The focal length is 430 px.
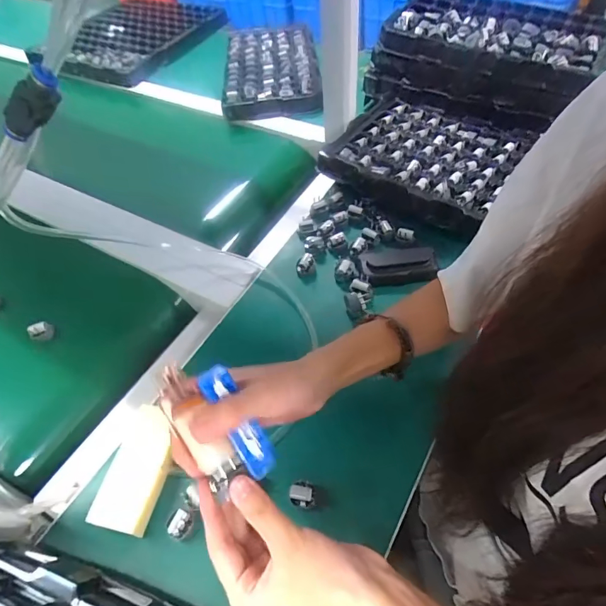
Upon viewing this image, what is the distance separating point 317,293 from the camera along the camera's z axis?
0.575 meters

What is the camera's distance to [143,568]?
1.308ft

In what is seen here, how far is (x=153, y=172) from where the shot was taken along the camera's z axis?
90.2 centimetres

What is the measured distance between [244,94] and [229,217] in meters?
0.260

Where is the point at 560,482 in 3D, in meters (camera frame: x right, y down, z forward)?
(0.159, 0.111, 0.263)

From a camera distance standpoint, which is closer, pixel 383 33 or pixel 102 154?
pixel 383 33

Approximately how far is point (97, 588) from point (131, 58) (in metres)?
1.099

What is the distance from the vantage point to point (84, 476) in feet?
1.539

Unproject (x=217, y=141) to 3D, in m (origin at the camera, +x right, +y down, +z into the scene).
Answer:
(-0.172, -0.326, 0.859)

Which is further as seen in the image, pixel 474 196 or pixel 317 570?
pixel 474 196

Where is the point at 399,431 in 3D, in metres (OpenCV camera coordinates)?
(0.101, 0.134, 0.445)

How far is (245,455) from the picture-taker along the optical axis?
283 mm

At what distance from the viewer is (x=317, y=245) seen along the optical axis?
0.616m

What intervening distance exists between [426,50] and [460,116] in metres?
0.124

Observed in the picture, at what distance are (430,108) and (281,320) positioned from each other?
1.532ft

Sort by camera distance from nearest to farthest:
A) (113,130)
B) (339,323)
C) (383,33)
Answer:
(339,323) → (383,33) → (113,130)

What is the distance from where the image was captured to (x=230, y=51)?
102.8 cm

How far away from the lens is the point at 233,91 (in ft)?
2.896

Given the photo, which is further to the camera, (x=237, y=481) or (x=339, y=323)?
(x=339, y=323)

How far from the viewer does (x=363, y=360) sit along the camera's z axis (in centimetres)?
36.0

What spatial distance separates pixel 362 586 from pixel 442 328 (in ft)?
0.821

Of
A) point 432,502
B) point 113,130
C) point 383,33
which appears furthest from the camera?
point 113,130

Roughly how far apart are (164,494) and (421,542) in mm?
288
